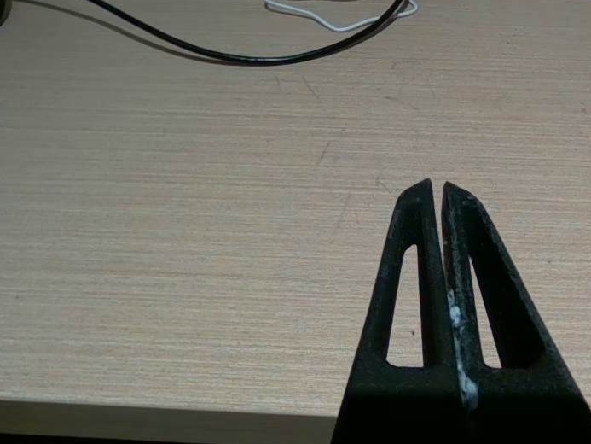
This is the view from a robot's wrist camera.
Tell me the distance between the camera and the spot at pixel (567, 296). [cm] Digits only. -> 27.1
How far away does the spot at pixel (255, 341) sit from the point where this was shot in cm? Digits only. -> 28.4
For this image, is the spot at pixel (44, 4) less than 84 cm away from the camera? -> yes
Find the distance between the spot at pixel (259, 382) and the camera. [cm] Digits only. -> 26.7
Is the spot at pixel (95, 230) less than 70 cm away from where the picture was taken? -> yes
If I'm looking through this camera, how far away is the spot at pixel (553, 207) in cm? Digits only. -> 31.5
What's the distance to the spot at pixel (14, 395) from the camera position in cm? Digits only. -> 28.4
